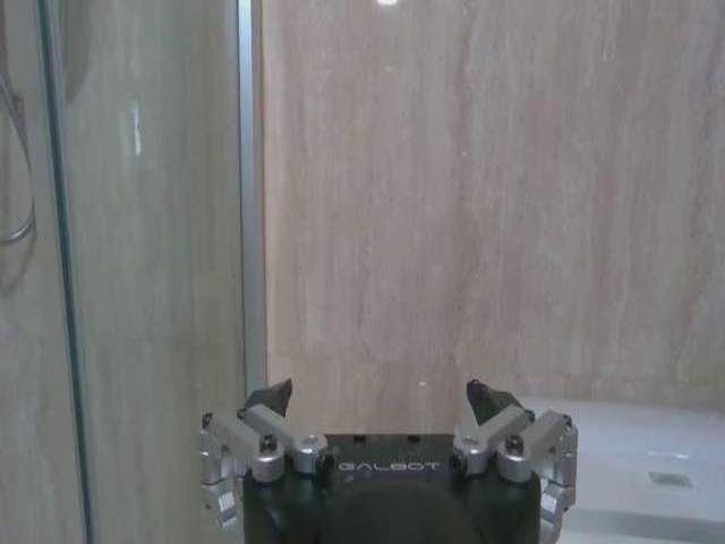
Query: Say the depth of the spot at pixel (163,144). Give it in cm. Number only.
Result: 65.1
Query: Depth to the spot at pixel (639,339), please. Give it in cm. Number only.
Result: 66.6
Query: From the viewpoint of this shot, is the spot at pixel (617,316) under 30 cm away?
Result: nope
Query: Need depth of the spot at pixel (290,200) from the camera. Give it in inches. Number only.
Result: 26.9
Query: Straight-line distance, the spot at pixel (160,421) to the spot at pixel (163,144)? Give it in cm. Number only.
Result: 38.4
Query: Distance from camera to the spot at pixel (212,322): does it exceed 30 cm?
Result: yep
